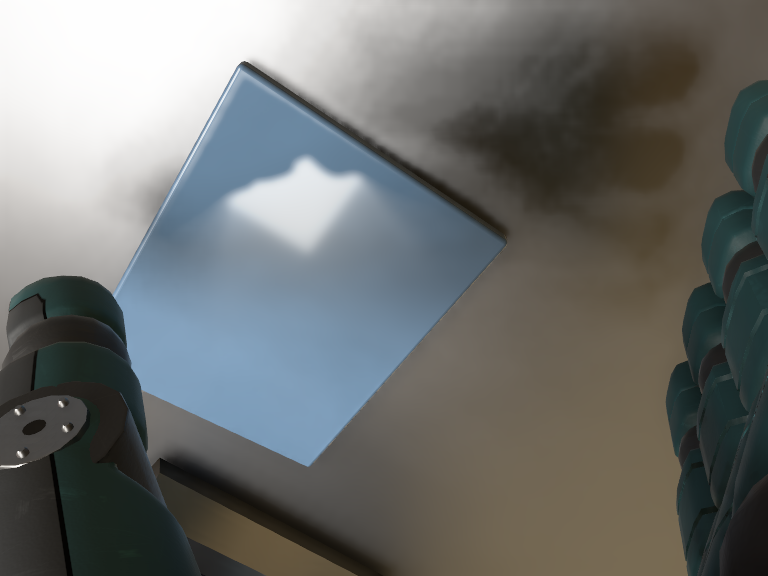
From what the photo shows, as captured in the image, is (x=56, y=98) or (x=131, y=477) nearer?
(x=131, y=477)

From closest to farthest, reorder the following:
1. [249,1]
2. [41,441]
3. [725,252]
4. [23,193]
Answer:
1. [41,441]
2. [725,252]
3. [249,1]
4. [23,193]

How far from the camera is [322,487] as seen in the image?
295 mm

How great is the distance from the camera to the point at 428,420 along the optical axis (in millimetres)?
273

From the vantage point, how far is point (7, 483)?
0.101 m

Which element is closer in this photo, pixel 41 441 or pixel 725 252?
pixel 41 441

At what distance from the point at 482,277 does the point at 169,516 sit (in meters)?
0.157

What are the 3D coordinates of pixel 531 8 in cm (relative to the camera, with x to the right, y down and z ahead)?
(4.5, -8.6, 18.6)

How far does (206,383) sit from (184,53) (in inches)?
5.06

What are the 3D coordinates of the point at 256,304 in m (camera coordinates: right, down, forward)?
(-0.049, 0.006, 0.232)

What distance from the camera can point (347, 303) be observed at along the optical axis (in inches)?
9.13

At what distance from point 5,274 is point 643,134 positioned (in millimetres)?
239

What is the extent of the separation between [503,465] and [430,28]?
7.76 inches

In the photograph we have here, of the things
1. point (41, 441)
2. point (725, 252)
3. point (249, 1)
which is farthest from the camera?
point (249, 1)

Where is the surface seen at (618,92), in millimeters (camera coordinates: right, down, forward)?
(77, -64, 199)

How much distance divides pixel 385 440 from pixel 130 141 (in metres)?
0.165

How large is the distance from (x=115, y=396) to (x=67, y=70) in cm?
12.7

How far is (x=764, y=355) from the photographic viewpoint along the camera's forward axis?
0.113 meters

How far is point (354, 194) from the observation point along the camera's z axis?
209mm

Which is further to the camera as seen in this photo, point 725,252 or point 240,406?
point 240,406

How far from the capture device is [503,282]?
23.6cm

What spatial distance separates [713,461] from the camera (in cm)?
13.7

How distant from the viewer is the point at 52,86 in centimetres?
19.7
